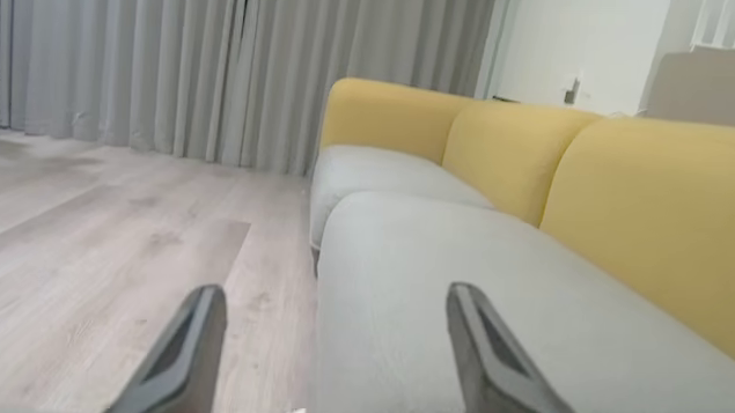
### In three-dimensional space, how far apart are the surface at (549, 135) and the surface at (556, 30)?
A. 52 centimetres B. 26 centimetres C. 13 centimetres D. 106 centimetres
D

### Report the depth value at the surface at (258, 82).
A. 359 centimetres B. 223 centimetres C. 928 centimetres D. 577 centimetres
A

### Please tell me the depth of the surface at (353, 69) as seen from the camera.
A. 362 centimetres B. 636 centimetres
A

